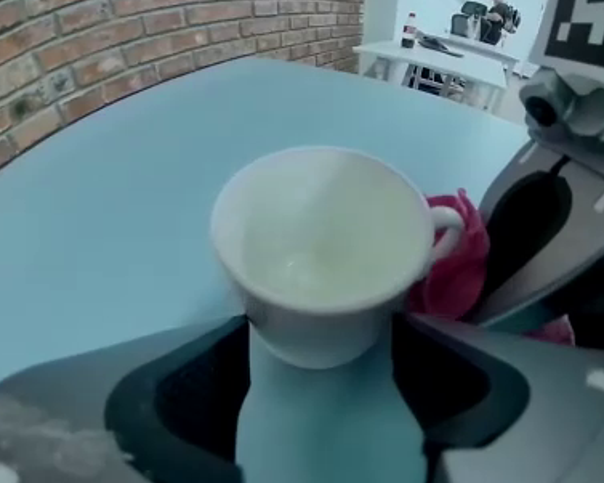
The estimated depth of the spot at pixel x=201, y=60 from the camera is 0.51 m.
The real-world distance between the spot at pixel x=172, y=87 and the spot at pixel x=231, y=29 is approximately 0.28 m.
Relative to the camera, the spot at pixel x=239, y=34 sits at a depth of 0.54 m.
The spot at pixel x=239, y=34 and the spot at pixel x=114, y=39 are 0.36 m apart.
